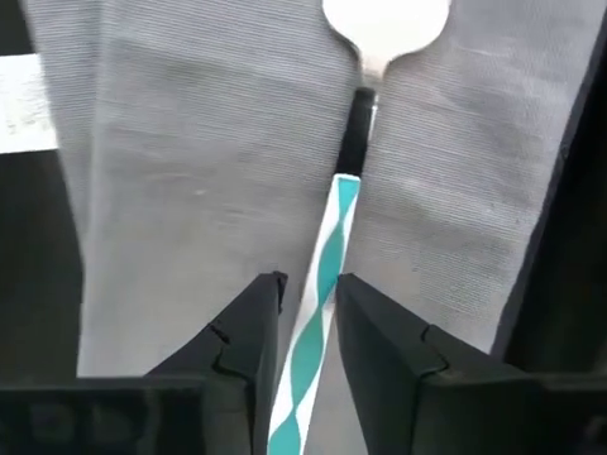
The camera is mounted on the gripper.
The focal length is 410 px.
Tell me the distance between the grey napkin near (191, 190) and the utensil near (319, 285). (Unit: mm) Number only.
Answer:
46
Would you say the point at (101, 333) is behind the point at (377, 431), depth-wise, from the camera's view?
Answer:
yes
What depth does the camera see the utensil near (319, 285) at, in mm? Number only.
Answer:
119
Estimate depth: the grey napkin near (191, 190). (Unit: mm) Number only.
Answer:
118
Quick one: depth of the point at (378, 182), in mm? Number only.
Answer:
115
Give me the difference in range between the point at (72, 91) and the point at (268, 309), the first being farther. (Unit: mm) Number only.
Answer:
26
